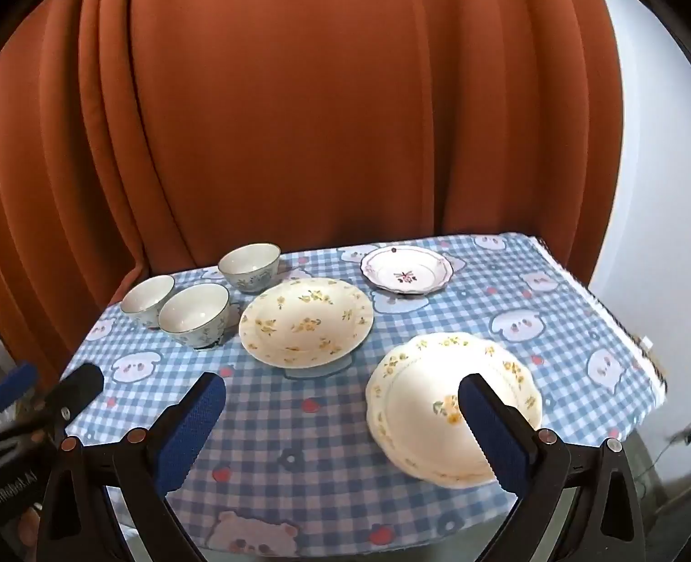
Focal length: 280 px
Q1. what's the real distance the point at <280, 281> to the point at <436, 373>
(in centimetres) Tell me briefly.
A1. approx 36 centimeters

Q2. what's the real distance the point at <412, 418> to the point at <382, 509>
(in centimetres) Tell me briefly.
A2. approx 11 centimeters

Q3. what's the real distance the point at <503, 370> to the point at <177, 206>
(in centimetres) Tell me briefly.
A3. approx 69 centimeters

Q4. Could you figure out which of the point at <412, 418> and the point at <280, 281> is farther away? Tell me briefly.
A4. The point at <280, 281> is further away.

